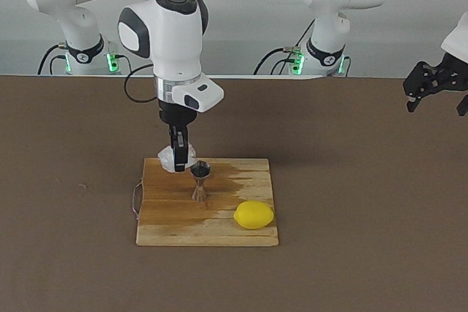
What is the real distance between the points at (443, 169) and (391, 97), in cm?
26.4
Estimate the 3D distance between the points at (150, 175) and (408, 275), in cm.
64.0
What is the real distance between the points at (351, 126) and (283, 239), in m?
0.418
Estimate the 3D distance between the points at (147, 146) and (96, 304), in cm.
42.5
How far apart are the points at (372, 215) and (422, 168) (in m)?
0.222
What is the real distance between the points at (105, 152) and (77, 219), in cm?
20.5
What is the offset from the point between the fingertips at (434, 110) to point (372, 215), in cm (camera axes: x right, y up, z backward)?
-1.6, -23.5, -22.5
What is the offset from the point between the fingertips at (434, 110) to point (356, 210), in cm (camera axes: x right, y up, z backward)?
-5.3, -22.5, -23.0
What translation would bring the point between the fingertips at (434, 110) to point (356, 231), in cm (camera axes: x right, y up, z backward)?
-6.6, -27.0, -20.2
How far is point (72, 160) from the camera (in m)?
1.050
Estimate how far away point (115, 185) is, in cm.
100.7
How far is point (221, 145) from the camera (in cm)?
109.2
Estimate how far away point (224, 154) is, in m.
1.068
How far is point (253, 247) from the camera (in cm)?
91.2
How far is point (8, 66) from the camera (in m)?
2.030
